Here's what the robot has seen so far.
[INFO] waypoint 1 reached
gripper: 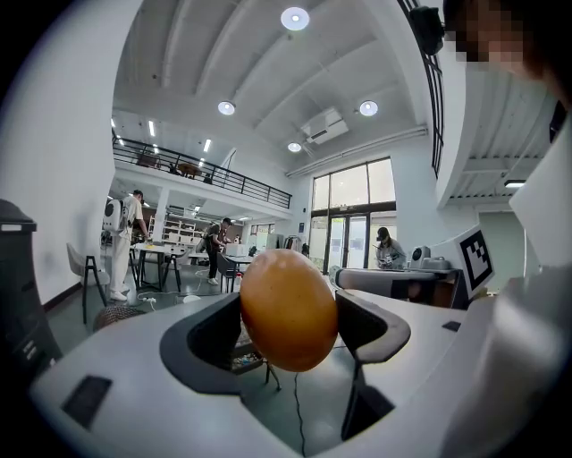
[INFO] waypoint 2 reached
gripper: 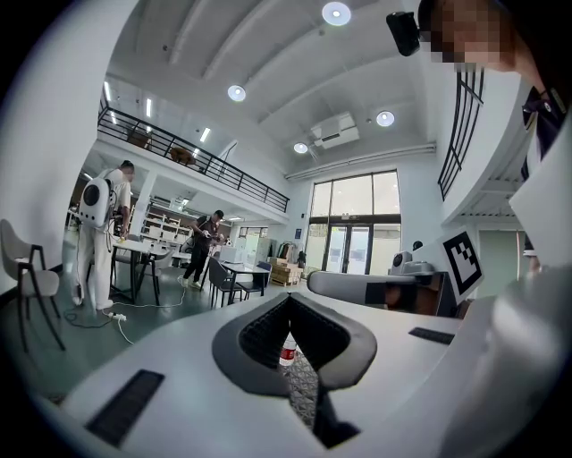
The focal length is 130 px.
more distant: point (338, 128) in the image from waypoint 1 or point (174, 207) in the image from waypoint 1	point (174, 207) in the image from waypoint 1
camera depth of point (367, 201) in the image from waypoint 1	4.1 metres
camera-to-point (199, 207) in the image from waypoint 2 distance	5.5 metres
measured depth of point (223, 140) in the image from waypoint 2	5.0 metres
